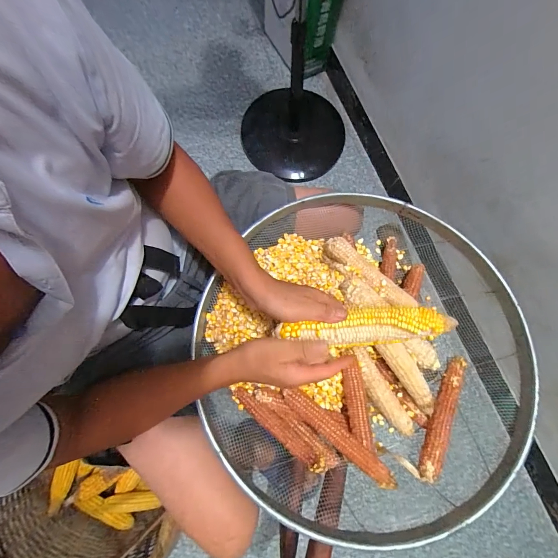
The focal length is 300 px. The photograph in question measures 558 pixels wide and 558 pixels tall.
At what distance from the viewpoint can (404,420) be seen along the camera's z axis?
480mm

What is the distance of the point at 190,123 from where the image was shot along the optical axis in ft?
3.309

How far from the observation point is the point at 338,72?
3.265 feet

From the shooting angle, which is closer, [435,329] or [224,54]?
[435,329]

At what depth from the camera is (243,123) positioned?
3.371 feet

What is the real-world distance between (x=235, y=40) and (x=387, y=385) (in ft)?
3.995

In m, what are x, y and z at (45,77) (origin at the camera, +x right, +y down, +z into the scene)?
(-0.137, -0.119, 0.177)

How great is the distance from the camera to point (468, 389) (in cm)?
90.9

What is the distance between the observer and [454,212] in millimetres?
755

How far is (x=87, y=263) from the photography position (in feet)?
0.931

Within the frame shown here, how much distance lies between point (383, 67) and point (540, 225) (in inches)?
24.49

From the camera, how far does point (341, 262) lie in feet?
1.704

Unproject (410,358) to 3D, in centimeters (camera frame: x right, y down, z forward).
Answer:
(21.1, 12.7, 48.4)

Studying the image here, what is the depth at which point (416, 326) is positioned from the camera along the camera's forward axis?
1.271ft

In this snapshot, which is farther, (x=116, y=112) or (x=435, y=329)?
(x=435, y=329)

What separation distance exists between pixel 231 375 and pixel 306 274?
0.677ft

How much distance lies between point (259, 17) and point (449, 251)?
108.5cm

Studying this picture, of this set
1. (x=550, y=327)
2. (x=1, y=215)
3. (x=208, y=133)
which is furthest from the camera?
(x=208, y=133)

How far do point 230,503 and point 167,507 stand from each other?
8.4cm

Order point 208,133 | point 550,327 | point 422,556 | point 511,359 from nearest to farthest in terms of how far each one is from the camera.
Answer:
point 511,359
point 550,327
point 422,556
point 208,133

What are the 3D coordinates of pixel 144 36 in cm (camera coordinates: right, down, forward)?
(-46.0, -83.1, 103.4)

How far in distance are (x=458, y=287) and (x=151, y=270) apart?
51.8 centimetres

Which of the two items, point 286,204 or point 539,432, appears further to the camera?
point 539,432
